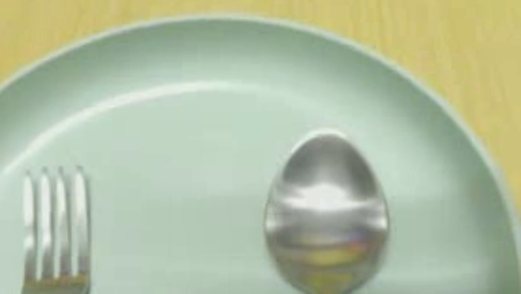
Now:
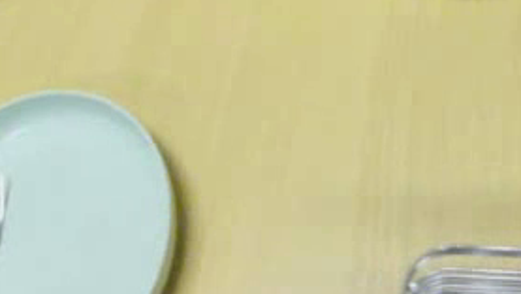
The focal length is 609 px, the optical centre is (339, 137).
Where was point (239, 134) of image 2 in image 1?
[497, 90]
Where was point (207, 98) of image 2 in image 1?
[422, 46]
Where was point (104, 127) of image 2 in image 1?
[278, 80]
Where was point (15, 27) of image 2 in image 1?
out of view
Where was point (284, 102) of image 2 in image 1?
out of view
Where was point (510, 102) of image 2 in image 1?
out of view
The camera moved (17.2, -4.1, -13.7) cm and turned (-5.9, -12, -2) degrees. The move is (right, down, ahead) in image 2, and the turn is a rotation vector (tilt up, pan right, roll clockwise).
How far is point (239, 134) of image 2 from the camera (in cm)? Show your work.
Same point in image 1: (497, 90)
Lens distortion: too large to triangulate
Depth by eye ~ 35.6 cm
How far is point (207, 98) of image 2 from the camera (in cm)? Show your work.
Same point in image 1: (422, 46)
Lens distortion: too large to triangulate
Depth by eye ~ 37.6 cm
